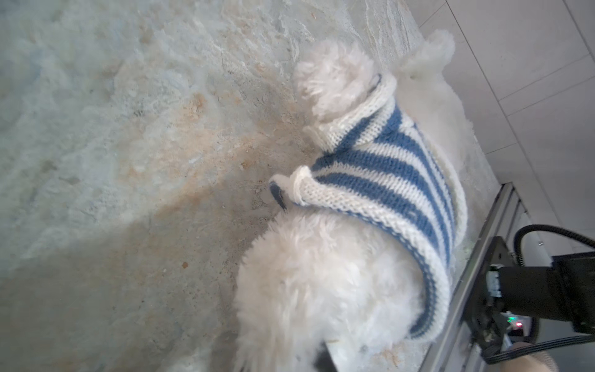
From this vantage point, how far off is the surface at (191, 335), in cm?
13.4 cm
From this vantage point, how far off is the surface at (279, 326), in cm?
7.1 cm
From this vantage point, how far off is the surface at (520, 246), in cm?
35.9 cm
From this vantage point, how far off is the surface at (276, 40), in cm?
23.9 cm
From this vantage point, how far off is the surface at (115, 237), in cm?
12.8 cm
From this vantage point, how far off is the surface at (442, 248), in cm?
9.1 cm
